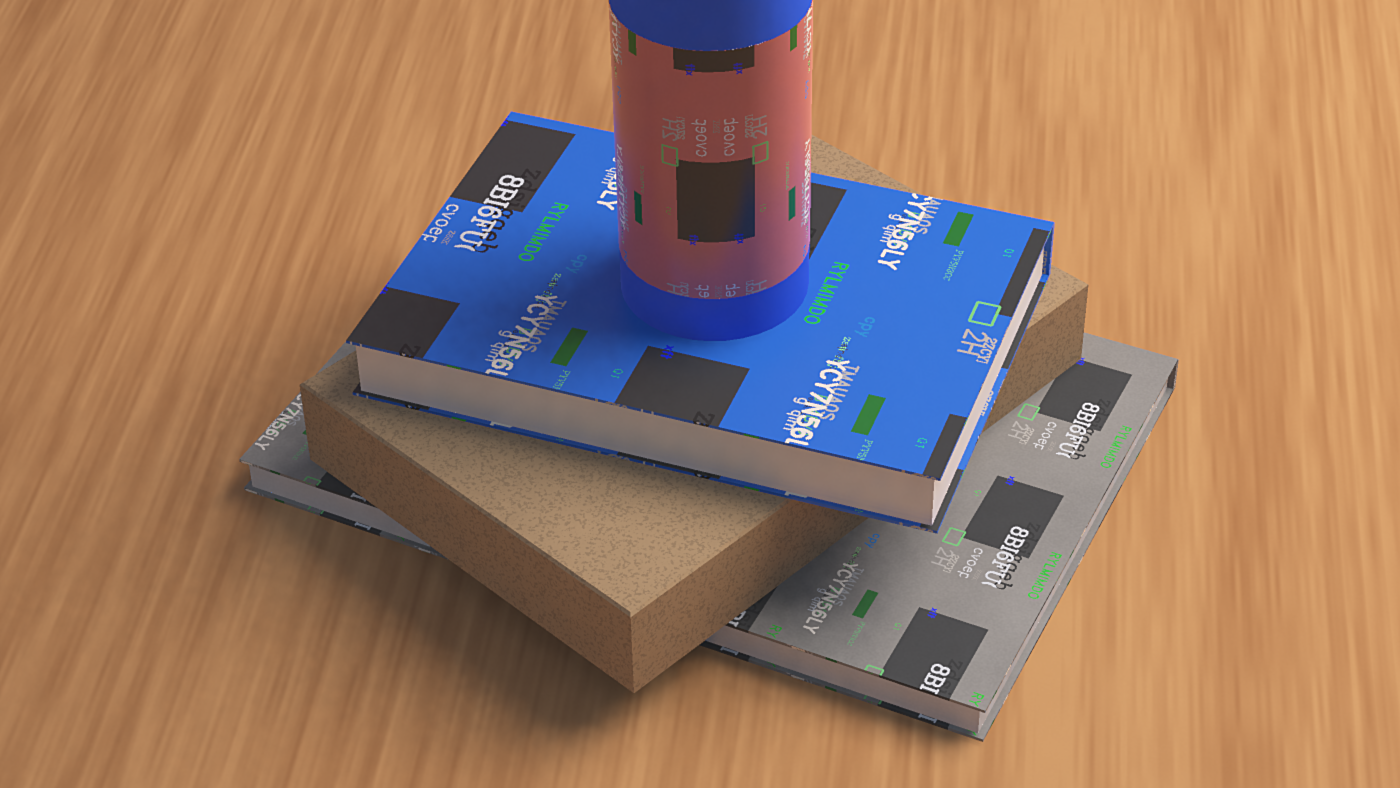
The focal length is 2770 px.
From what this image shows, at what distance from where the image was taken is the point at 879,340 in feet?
2.499

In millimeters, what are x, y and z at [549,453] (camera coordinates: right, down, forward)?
(-41, 16, 758)

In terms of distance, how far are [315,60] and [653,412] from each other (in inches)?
11.71

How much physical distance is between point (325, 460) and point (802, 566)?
14.2cm

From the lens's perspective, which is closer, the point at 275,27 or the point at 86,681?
the point at 86,681

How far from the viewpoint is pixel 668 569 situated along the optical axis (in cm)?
72.3

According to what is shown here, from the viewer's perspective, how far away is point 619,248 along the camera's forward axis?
77.0cm

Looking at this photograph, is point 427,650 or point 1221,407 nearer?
point 427,650

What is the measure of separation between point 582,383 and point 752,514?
59 millimetres

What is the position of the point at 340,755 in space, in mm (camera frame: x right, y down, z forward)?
(-95, 96, 732)

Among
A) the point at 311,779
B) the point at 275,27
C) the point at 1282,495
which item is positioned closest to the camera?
the point at 311,779

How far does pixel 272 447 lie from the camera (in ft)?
2.648

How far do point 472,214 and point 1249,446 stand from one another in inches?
9.43

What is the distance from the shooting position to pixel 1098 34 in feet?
3.236

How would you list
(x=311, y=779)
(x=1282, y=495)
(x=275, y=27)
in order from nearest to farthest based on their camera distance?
(x=311, y=779), (x=1282, y=495), (x=275, y=27)

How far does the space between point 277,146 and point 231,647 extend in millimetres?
237

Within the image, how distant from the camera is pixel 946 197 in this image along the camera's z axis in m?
0.915

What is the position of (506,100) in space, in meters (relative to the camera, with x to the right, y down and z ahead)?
(-0.067, -0.102, 0.961)

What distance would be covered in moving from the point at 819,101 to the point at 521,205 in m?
0.180

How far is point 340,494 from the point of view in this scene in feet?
2.599

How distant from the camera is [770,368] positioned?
0.753m

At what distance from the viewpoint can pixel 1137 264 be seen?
2.907 ft

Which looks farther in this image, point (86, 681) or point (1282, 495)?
point (1282, 495)
